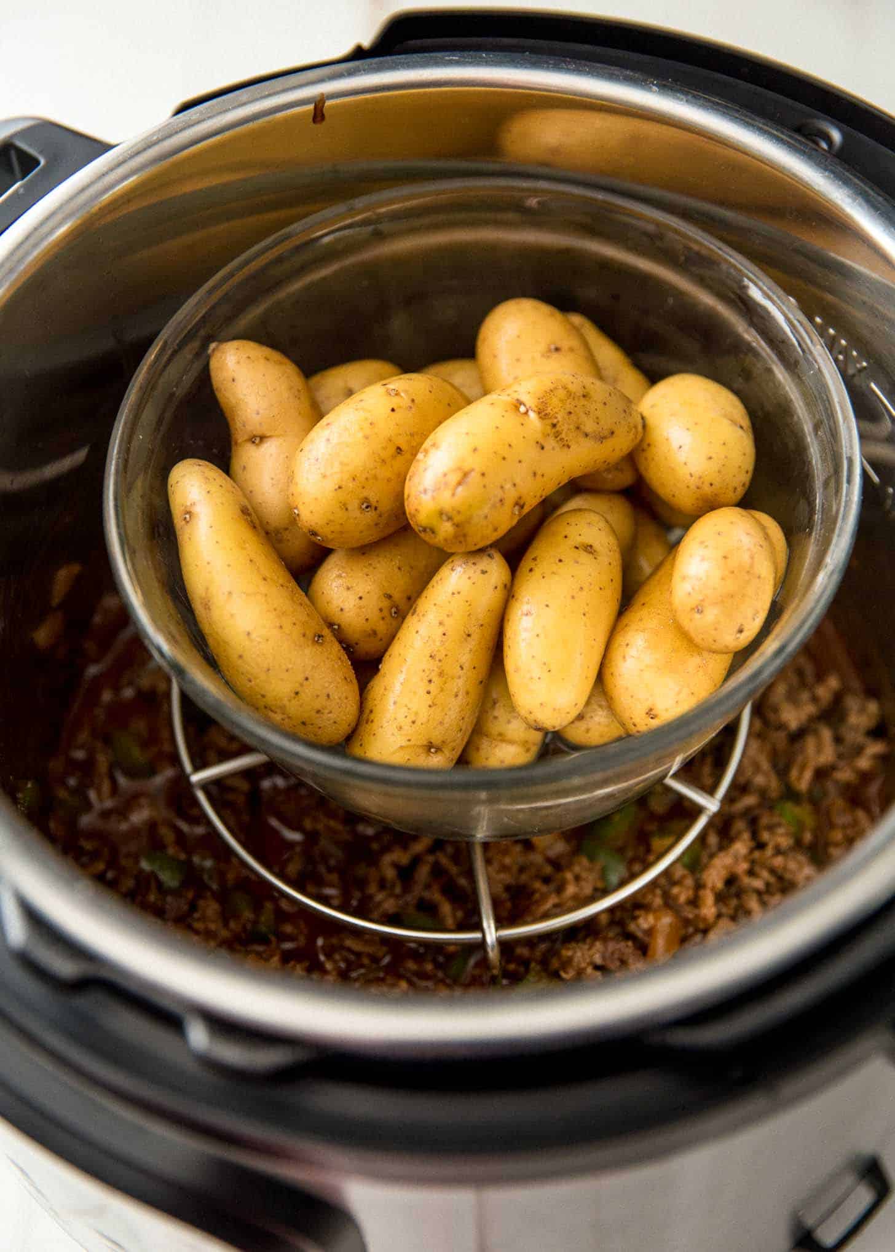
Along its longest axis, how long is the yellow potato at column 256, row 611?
2.8 inches

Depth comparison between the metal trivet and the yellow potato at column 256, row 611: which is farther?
The metal trivet

